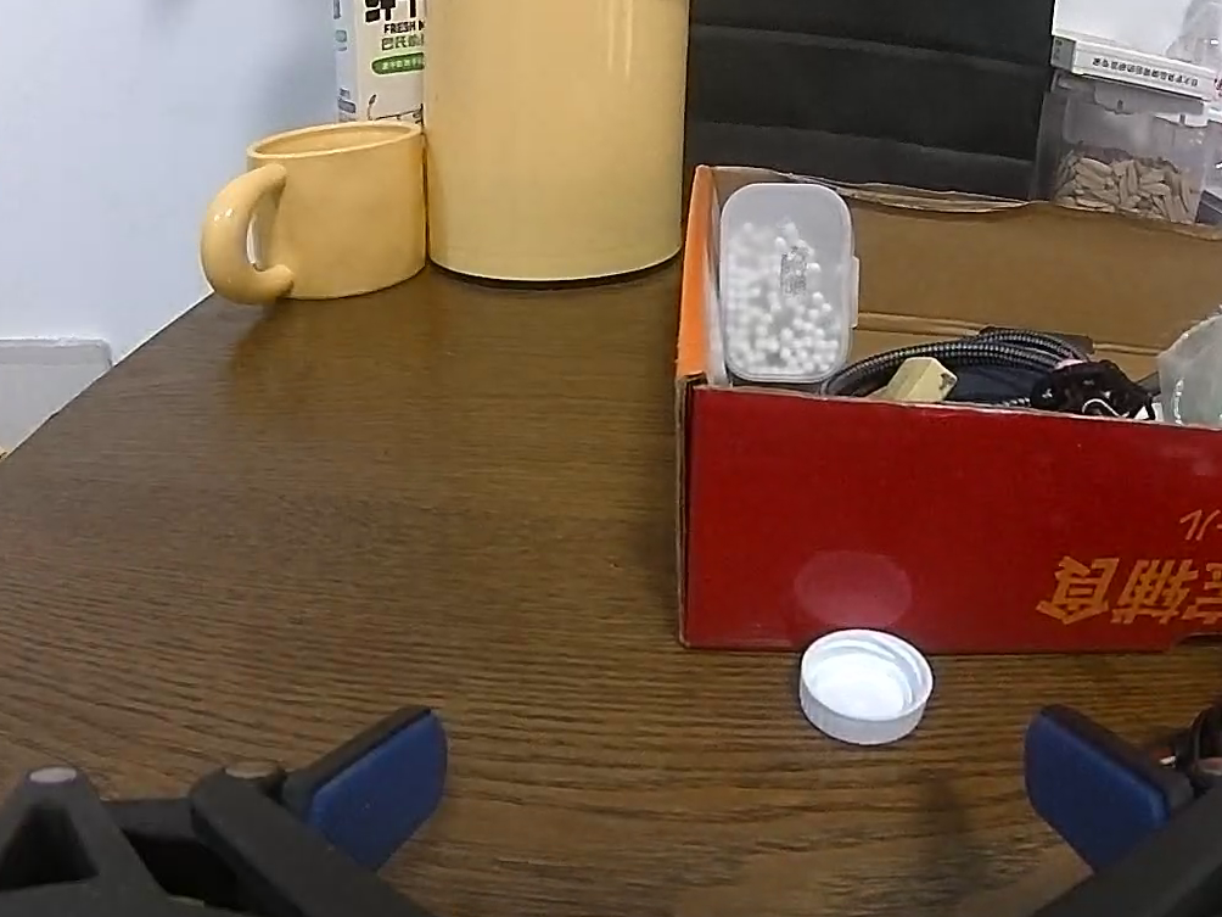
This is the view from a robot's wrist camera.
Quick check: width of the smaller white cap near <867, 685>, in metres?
About 0.030m.
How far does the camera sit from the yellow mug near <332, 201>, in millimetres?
395mm from the camera.
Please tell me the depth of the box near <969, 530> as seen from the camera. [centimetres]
Its depth is about 20.0cm.
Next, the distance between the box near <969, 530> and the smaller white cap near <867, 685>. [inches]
I get 1.6in.
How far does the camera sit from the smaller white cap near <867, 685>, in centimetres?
Depth: 20.1cm.
